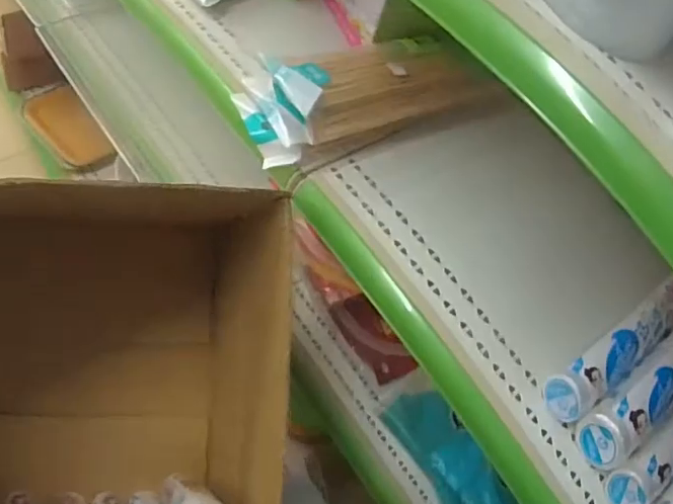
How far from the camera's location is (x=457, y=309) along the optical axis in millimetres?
564

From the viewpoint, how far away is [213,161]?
2.998 feet

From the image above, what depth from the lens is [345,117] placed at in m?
0.605

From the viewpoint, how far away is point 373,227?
58.9cm

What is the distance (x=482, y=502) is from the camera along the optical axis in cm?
68.7

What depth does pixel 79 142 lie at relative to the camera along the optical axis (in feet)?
4.177

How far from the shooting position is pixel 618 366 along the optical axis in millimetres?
529

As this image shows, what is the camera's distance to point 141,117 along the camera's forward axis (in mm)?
939
